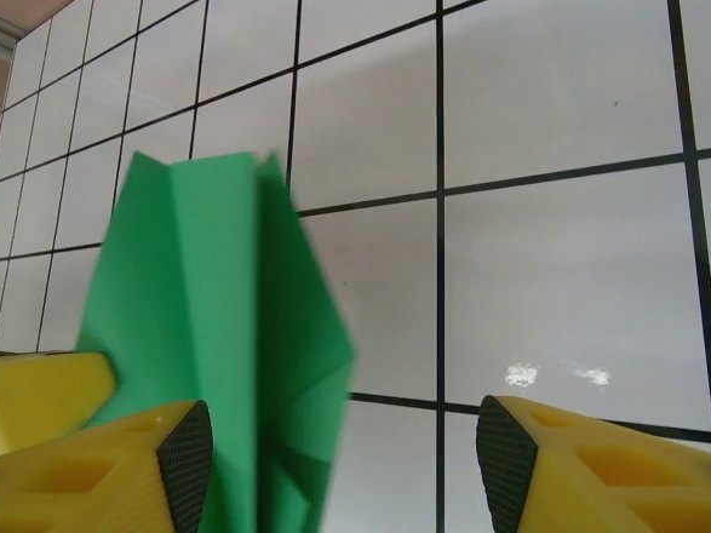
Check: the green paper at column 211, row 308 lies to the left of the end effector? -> yes
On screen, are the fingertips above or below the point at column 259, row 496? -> above
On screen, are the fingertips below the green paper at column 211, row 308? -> yes
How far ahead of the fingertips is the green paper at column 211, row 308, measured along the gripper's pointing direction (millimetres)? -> about 64 millimeters
